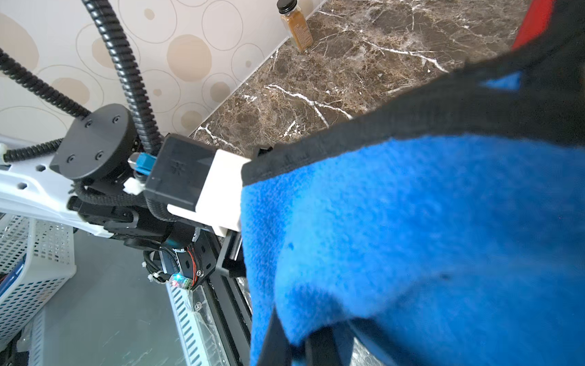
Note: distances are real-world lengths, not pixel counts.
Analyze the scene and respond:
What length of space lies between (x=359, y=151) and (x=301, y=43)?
56.4 cm

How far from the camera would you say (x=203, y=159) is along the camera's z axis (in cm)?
11.2

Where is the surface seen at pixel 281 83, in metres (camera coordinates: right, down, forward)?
(-0.025, -0.225, 0.547)

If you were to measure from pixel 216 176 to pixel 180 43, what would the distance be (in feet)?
1.891

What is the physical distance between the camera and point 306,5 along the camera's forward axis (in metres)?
0.648

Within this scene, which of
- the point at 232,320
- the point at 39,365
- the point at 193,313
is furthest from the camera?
the point at 39,365

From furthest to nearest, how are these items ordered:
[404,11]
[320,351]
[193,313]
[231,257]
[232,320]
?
[404,11], [193,313], [232,320], [231,257], [320,351]

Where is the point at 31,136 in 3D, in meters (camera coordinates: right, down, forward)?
(-0.554, -0.093, 0.500)

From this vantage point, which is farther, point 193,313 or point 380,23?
point 380,23

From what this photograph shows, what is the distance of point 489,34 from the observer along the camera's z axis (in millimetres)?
379

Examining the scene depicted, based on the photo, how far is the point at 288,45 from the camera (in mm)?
588

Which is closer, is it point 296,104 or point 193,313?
point 193,313

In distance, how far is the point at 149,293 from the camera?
1.549 feet

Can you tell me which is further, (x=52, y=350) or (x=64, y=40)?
(x=52, y=350)

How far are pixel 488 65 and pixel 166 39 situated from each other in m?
0.636

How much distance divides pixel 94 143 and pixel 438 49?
51.7 cm

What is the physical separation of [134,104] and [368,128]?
126 millimetres

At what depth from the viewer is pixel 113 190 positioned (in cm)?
16.5

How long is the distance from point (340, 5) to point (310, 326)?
686 millimetres

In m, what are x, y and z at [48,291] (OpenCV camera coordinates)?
(-0.572, 0.236, 0.568)

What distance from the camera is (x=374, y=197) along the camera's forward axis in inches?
2.42

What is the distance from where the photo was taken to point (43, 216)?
282 millimetres

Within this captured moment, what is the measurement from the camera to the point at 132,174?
0.544 ft
